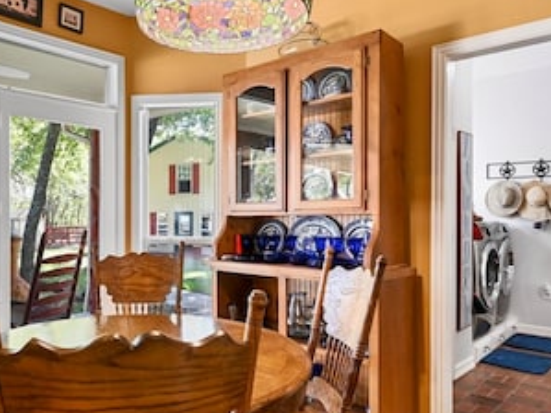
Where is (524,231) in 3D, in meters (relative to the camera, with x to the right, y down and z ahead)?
(2.45, 0.26, 5.63)

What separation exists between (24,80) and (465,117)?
3044 millimetres

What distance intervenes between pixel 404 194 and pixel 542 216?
3095 mm

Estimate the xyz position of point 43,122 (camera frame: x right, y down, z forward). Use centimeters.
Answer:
(-157, -57, 305)

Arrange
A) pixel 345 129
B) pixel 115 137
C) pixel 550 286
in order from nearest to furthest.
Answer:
pixel 345 129 < pixel 115 137 < pixel 550 286

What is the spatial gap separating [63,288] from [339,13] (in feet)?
8.43

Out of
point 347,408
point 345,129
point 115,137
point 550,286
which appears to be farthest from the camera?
point 550,286

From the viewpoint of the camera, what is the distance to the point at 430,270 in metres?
2.87

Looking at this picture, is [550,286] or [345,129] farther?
[550,286]

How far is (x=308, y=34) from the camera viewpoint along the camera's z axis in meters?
3.26

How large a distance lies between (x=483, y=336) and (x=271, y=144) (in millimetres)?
2972

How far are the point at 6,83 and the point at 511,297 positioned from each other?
5254 mm

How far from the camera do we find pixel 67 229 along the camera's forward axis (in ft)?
10.5

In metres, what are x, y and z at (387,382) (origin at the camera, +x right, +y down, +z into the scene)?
(0.53, 0.89, 2.62)

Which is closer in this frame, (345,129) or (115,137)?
(345,129)

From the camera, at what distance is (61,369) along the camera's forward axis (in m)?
0.80

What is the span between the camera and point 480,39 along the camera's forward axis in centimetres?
276

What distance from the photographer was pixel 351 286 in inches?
81.8

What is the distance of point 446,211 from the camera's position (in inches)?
112

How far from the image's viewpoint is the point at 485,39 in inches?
108

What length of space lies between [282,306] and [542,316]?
3746mm

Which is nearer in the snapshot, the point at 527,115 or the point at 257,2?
the point at 257,2

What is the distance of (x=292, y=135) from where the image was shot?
2.96 m
